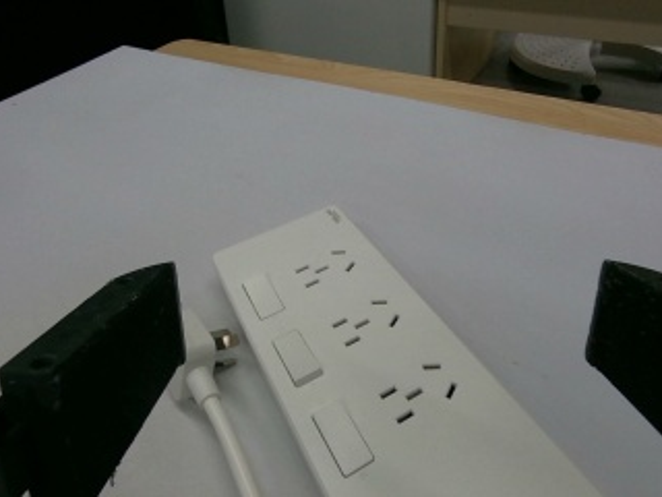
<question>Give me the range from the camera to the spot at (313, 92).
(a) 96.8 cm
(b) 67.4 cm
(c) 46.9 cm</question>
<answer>(c) 46.9 cm</answer>
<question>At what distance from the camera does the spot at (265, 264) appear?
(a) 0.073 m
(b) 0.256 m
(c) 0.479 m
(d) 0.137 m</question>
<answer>(b) 0.256 m</answer>
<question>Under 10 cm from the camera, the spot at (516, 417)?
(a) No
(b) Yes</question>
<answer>(a) No</answer>
